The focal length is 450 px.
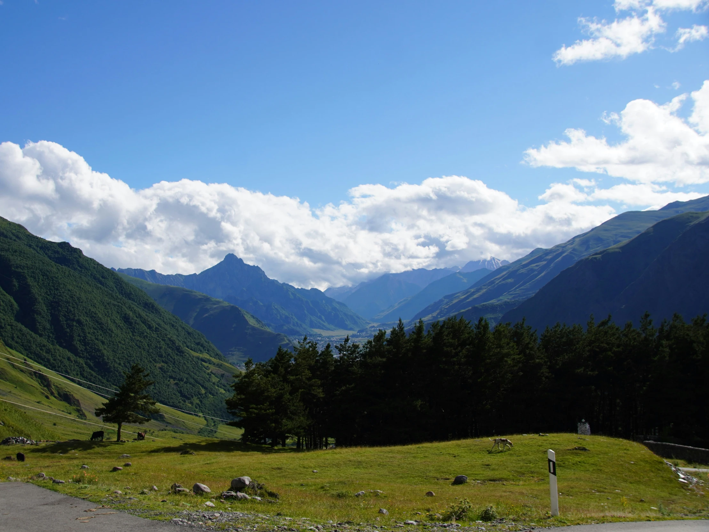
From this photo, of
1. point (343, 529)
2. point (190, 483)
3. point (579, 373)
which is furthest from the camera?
point (579, 373)

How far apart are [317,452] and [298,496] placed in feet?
81.5

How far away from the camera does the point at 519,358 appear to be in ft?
245

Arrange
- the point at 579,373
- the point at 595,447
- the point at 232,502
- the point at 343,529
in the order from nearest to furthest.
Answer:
the point at 343,529, the point at 232,502, the point at 595,447, the point at 579,373

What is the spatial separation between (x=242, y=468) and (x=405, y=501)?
16986 millimetres

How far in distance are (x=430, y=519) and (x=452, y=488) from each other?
12041mm

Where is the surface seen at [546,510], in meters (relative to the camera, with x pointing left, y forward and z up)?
(-8.28, 19.31, -10.51)

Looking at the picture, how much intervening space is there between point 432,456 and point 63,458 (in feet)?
120

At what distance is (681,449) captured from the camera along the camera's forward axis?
43.8 meters

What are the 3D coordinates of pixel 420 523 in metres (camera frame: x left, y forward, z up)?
(-2.46, 16.72, -9.60)

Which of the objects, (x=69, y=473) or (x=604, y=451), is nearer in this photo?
(x=69, y=473)

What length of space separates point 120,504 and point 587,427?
196ft

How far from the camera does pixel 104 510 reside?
52.5 ft

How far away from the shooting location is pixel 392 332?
7900 centimetres

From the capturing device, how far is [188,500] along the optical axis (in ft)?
60.5

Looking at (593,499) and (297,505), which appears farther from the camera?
(593,499)

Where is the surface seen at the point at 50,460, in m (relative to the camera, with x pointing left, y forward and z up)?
(28.40, 41.81, -18.10)

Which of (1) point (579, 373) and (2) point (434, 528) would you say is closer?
(2) point (434, 528)

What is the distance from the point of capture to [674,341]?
73.8 metres

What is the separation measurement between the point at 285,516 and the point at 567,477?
2410cm

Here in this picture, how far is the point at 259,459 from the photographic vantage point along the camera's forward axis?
41.4 metres

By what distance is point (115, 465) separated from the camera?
106 feet

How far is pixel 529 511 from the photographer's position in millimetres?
18828
